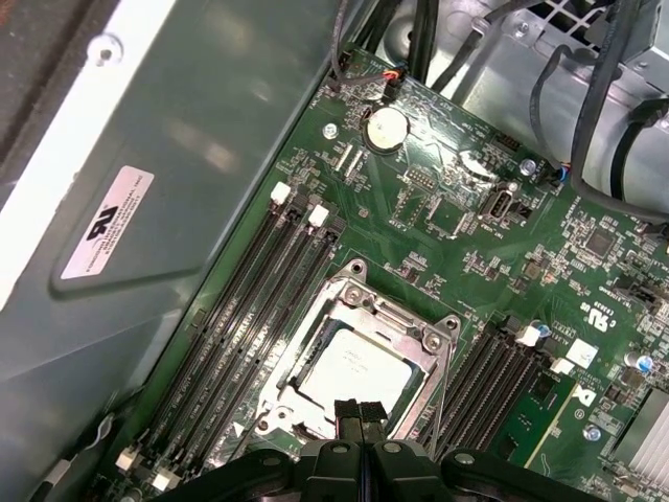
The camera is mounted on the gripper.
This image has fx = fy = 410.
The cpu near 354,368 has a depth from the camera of 20 cm.
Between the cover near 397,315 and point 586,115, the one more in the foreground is point 586,115.
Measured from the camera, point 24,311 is 9 cm away.
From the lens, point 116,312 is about 14 cm away.
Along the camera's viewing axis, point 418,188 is 21 cm out.
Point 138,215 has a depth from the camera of 11 cm.
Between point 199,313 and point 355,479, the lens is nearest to point 355,479.
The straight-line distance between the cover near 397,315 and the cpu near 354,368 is 3 cm.
